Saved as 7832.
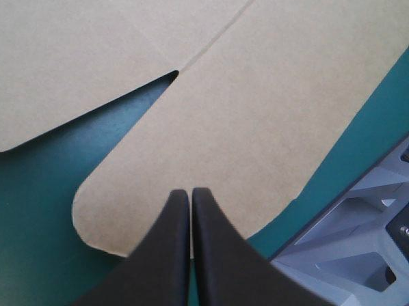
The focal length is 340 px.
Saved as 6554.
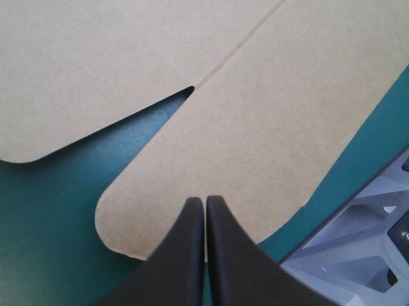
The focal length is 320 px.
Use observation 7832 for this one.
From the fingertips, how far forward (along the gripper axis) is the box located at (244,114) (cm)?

about 9.4 cm

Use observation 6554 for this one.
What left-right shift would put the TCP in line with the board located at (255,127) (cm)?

right by 3.5 cm

